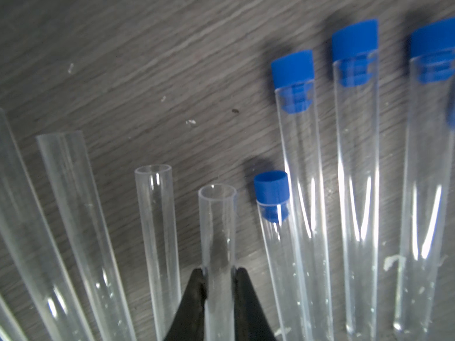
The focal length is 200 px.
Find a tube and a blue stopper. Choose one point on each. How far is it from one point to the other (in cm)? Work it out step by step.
Tube: pixel (62, 148), depth ~ 8.8 cm
Blue stopper: pixel (436, 40), depth ~ 7.7 cm
Difference in the image plane ~ 16.0 cm
Depth difference = 8.8 - 7.7 = 1.1 cm
Total distance = sqrt(difference in the image plane**2 + depth difference**2) = sqrt(16.0**2 + 1.1**2) = 16.0 cm
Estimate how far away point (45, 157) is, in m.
0.089
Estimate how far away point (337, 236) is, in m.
0.106
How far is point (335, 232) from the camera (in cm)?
10.6
